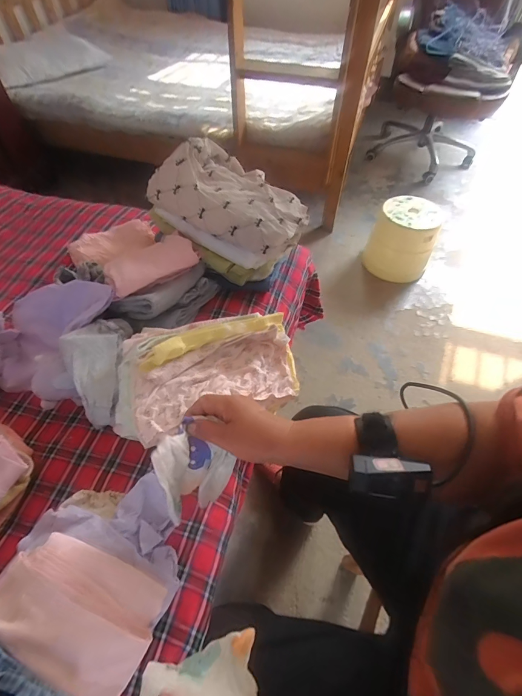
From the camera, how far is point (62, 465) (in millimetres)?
502

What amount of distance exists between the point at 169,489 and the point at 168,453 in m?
0.041

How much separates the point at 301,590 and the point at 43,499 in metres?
0.659

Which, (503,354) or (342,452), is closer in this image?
(342,452)

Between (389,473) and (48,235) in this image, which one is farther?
(48,235)

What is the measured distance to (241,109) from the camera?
1392mm

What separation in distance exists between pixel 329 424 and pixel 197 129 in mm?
1668

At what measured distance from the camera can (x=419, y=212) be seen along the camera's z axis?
138.3 cm

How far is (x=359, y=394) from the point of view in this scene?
3.849 ft

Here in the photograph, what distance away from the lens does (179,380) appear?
499mm

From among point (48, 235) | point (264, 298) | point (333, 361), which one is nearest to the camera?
point (264, 298)

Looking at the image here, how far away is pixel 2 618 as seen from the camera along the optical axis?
1.150ft

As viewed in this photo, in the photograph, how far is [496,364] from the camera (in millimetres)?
1258

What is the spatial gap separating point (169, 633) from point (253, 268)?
541 millimetres

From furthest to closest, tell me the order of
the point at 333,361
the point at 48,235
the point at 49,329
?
the point at 333,361 > the point at 48,235 > the point at 49,329

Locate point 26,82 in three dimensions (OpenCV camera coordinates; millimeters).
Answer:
(-1270, -1444, 1877)

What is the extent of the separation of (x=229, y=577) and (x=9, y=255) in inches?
36.88

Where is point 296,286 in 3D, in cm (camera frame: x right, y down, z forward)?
(7.7, -13.4, 75.4)

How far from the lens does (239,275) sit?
2.143 feet

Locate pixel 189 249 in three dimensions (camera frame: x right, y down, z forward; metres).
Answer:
(-0.127, -0.177, 0.618)

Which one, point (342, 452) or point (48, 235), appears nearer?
point (342, 452)

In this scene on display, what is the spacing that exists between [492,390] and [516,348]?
0.860ft

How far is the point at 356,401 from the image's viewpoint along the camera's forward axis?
1156 millimetres
